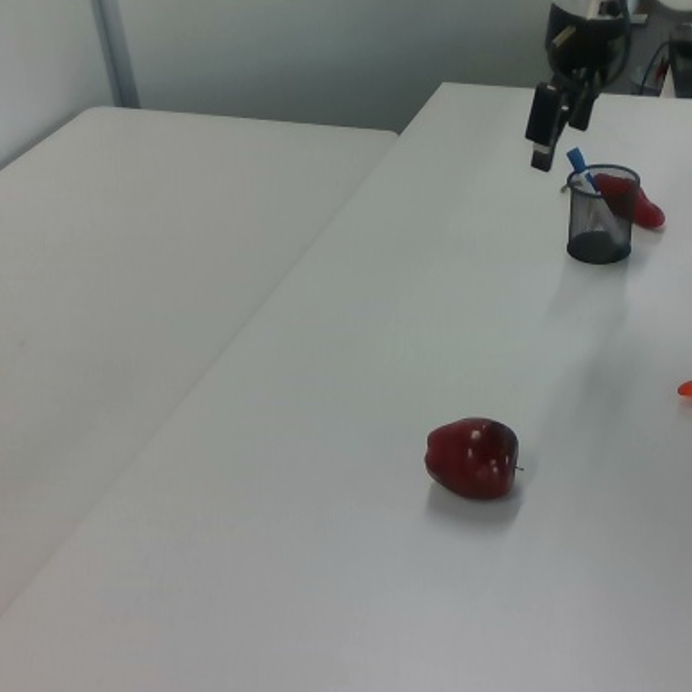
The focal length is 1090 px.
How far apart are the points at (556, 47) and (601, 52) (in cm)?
4.3
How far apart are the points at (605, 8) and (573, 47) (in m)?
0.052
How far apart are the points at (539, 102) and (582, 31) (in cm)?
7.7
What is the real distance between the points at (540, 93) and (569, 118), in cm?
5.1
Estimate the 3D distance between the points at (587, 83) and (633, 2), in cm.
9.3
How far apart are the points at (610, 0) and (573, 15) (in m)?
0.054
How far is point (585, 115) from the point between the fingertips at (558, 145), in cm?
4.8
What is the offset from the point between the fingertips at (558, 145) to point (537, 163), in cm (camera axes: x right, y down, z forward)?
-2.9, 2.7, -4.1
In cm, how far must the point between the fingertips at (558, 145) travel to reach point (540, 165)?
5.7
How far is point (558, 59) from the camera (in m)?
1.057
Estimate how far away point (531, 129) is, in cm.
107.9
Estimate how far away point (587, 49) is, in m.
1.037
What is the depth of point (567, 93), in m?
1.072
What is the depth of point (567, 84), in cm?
106.5
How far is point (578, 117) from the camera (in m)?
1.180
